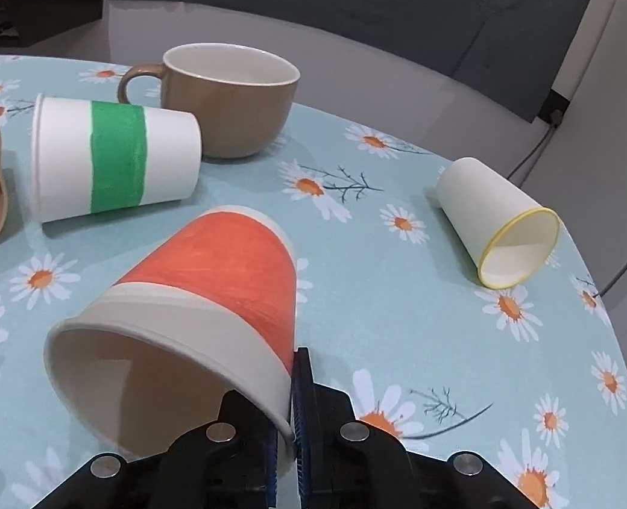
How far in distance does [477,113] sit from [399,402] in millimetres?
868

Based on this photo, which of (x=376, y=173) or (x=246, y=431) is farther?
(x=376, y=173)

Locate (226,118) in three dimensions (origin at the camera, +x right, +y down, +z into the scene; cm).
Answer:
(-5.4, -8.7, 22.2)

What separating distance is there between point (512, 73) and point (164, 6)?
2.855 feet

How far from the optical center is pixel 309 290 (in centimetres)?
20.0

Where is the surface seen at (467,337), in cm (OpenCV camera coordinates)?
(9.6, 5.0, 21.2)

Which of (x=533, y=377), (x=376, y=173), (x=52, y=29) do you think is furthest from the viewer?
(x=52, y=29)

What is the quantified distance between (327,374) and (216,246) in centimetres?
8.7

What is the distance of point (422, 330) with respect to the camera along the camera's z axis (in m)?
0.20

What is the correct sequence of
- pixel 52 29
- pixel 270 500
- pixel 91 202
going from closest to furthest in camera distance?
pixel 270 500, pixel 91 202, pixel 52 29

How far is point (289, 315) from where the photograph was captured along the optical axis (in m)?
0.12

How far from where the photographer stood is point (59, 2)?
1.859ft

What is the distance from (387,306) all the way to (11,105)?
0.38m

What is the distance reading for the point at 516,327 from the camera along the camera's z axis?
9.25 inches

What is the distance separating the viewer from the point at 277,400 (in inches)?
3.27

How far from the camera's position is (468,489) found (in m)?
0.06

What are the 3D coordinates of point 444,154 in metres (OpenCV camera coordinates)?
(0.350, -0.264, 0.916)

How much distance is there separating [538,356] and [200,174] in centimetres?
26.9

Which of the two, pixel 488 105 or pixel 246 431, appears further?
pixel 488 105

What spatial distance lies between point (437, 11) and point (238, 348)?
87.2cm

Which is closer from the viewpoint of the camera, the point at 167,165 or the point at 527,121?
the point at 167,165

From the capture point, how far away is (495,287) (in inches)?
9.96

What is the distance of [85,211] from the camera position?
0.17 meters
